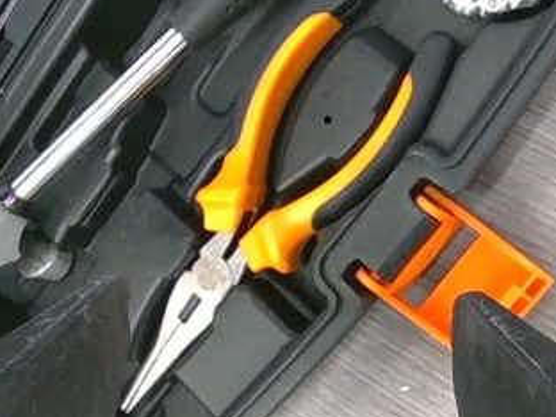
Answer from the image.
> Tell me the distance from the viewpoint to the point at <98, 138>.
roughly 0.271 meters
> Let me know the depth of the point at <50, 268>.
roughly 0.278 meters
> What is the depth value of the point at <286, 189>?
roughly 0.250 meters
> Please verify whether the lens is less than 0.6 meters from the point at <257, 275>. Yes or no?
yes
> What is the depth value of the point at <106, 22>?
roughly 0.282 meters
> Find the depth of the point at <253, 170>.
roughly 0.249 meters
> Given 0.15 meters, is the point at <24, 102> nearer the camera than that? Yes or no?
no
